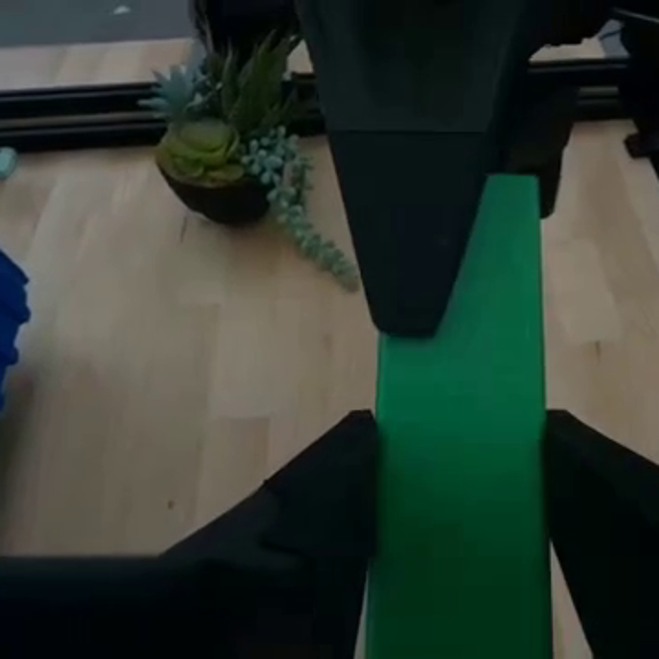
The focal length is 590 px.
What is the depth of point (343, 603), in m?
0.08
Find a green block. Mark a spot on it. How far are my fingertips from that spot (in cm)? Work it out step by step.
Where the fingertips would meet: pixel (463, 438), depth: about 11.0 cm
Green block: pixel (460, 586), depth: about 9.7 cm
Ahead = object depth - fingertip depth = 9.7 - 11.0 = -1.3 cm
Right of the fingertips: about -0.2 cm
Down from the fingertips: about 2.2 cm
Distance = sqrt(ahead^2 + right^2 + down^2) = sqrt((-1.3)^2 + (-0.2)^2 + 2.2^2) = 2.6 cm
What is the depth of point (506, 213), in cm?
11.0
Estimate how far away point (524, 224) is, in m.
0.11
